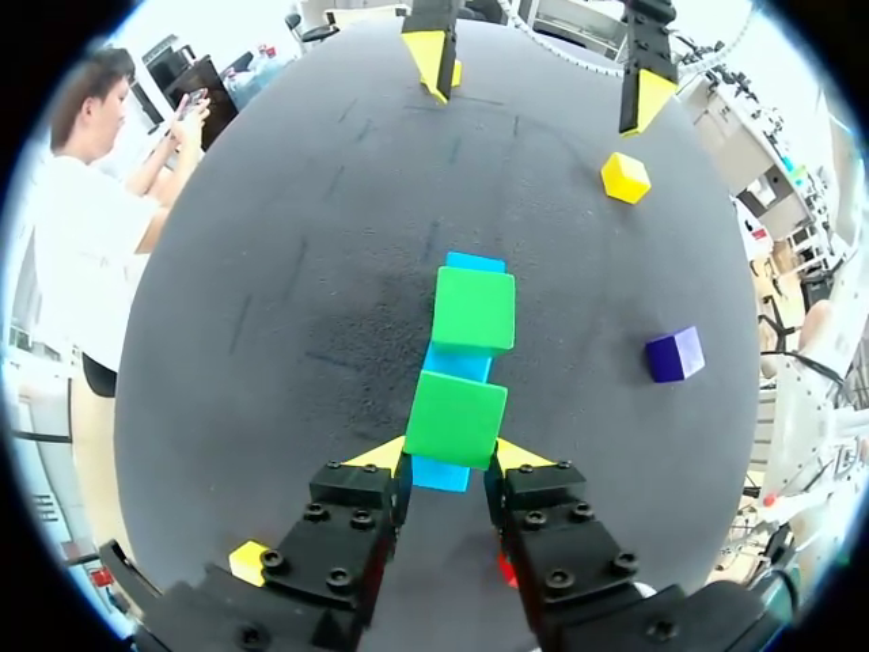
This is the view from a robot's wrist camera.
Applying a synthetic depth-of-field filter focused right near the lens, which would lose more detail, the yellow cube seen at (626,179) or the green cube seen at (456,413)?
The yellow cube.

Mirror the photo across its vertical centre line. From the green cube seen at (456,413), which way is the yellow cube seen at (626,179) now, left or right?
Left.

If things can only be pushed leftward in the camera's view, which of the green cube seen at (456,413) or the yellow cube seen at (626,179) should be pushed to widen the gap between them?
The green cube.

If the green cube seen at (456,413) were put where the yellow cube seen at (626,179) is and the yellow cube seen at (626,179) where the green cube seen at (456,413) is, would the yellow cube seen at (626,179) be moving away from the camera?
No.

